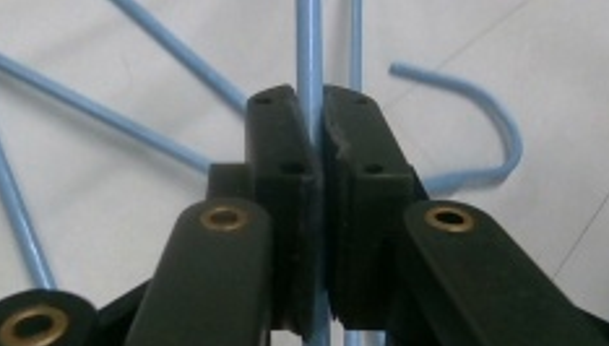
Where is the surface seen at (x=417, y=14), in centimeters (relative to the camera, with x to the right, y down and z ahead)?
(5.2, -7.3, 26.6)

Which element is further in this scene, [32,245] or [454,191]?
[454,191]

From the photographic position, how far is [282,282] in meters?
0.09

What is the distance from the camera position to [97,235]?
15.5cm

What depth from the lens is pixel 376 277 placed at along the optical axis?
0.09 metres

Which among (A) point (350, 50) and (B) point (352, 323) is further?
(A) point (350, 50)

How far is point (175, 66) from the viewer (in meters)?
0.19

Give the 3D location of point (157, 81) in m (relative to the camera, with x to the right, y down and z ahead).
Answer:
(-0.050, -0.031, 0.188)

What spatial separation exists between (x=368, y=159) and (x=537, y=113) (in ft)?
0.67

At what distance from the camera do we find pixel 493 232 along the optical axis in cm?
7.9

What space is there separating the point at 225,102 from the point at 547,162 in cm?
14.8

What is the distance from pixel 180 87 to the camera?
0.19 meters

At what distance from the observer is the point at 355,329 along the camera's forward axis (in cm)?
9.3

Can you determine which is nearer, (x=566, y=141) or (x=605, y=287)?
(x=605, y=287)

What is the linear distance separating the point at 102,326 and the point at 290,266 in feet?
0.11

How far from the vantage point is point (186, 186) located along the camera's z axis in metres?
0.17

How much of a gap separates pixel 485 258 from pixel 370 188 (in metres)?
0.02

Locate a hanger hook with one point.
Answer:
(511, 141)
